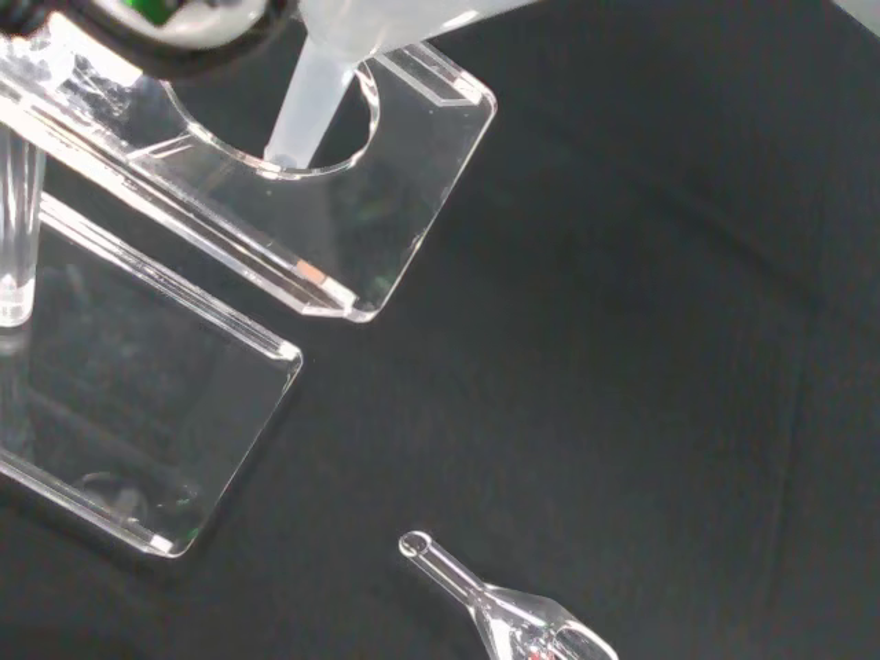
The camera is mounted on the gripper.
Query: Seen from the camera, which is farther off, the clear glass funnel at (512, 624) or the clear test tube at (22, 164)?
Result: the clear glass funnel
